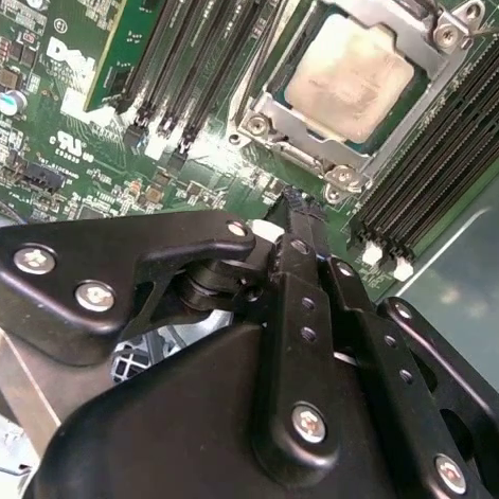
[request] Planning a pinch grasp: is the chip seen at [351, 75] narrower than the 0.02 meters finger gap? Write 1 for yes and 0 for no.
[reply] 0
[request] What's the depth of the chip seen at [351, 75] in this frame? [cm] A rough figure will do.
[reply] 17 centimeters
